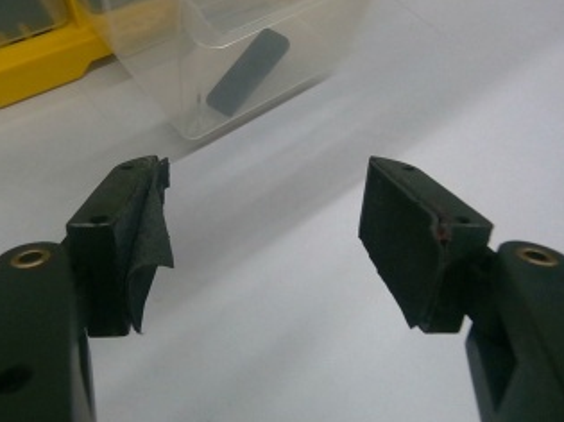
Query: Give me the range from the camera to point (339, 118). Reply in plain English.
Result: The estimated depth of point (339, 118) from the camera is 24.4cm.
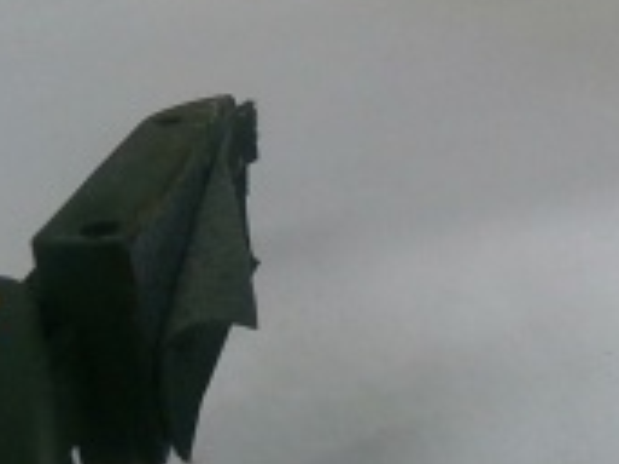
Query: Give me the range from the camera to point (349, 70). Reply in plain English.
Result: The estimated depth of point (349, 70) from the camera is 18.4cm.
